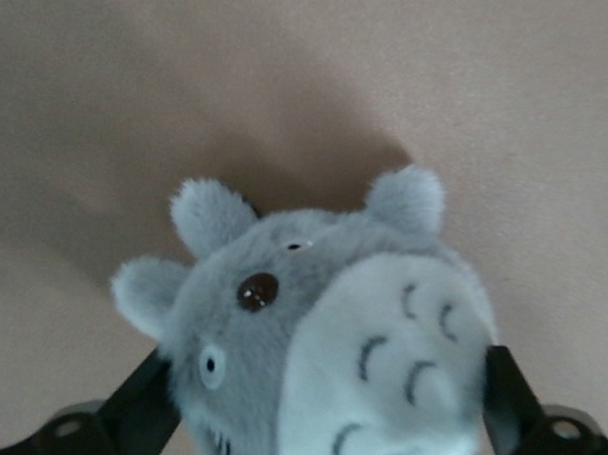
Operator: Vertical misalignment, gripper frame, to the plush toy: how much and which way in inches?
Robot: Move 1.2 inches up.
